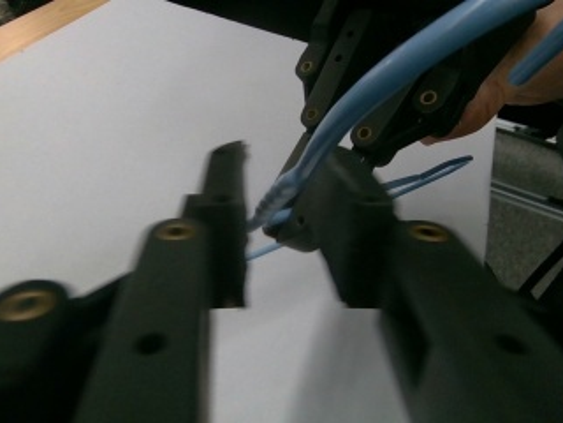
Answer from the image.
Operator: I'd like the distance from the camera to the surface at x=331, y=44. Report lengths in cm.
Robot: 16.6 cm from the camera.
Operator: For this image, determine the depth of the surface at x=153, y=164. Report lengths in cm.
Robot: The depth is 32.2 cm.
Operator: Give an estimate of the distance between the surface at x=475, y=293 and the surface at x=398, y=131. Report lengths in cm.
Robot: The distance is about 8.4 cm.
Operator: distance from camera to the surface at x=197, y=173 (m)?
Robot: About 0.322 m from the camera.
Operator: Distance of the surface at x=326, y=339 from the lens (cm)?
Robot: Close to 24.4 cm.
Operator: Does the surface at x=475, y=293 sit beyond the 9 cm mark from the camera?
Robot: No
